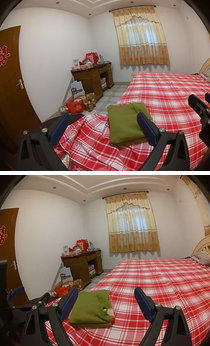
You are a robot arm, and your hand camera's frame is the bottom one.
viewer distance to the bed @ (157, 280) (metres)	0.59
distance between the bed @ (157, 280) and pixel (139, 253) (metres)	1.78
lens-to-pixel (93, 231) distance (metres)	2.58
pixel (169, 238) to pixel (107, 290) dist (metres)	2.41
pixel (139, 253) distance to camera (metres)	2.21
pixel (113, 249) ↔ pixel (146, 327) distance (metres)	2.33
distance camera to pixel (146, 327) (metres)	0.23
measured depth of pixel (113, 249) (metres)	2.43
